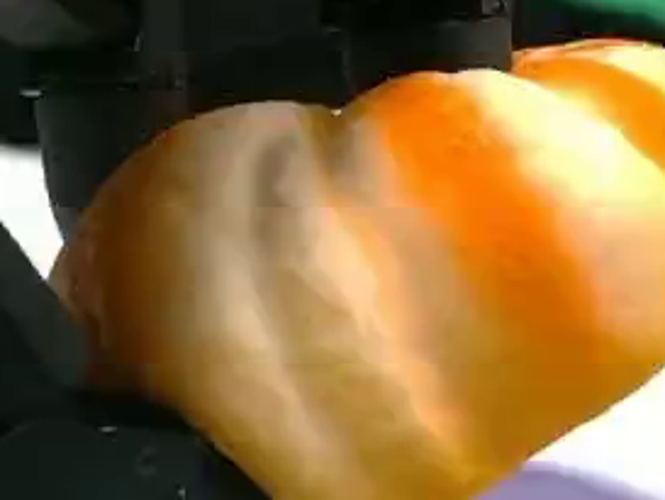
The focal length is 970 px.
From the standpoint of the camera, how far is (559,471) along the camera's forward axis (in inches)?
11.25

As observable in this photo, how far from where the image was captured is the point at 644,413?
1.197 ft

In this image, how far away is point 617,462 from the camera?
0.339m

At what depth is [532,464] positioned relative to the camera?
0.287 metres

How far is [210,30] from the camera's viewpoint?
60.3 cm
